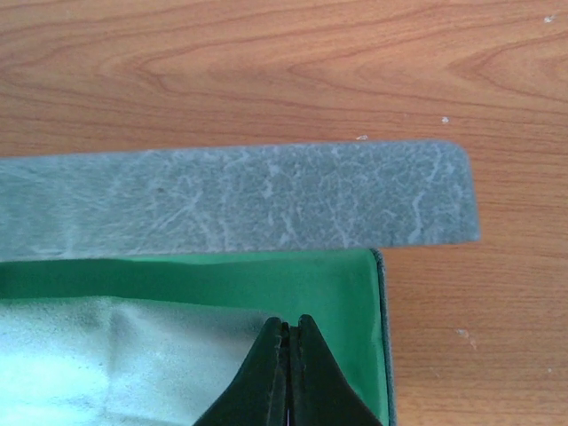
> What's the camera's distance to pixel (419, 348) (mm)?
125 mm
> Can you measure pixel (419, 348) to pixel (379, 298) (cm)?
3.0 cm
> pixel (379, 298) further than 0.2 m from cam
no
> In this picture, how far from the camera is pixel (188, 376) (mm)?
104 mm
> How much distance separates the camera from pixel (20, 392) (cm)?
10.4 cm
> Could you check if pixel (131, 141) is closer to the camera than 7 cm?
no
